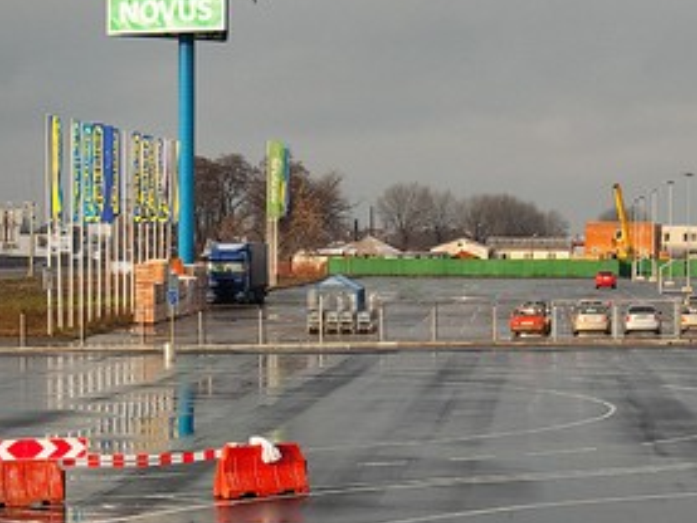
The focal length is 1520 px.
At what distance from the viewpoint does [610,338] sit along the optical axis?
2801 inches

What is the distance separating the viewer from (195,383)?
4946 cm

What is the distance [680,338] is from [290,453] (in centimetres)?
4577

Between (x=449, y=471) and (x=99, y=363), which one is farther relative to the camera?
(x=99, y=363)

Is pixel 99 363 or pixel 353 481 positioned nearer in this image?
pixel 353 481

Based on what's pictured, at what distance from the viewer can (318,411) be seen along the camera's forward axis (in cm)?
4064

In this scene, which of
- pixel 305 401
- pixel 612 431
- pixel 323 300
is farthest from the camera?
pixel 323 300

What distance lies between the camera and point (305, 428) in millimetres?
36545

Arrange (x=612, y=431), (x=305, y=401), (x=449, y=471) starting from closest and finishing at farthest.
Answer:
(x=449, y=471) → (x=612, y=431) → (x=305, y=401)

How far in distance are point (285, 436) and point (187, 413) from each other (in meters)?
5.90

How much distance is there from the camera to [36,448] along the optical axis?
25.4 m

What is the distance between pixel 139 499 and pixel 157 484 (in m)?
1.70

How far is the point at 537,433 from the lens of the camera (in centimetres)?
3503

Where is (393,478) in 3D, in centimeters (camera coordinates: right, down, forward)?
(85, 407, 2820)

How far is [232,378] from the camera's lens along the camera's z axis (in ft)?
168

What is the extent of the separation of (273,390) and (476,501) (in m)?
21.3

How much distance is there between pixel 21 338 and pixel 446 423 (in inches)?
1297

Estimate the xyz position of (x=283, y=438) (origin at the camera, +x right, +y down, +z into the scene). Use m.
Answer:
(-1.49, 4.06, 34.62)

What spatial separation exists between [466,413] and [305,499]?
46.3 ft

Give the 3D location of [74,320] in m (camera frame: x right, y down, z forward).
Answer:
(-14.08, 3.06, 78.35)

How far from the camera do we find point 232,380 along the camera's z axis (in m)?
50.2

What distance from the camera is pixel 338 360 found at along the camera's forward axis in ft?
194

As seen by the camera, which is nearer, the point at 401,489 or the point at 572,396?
the point at 401,489
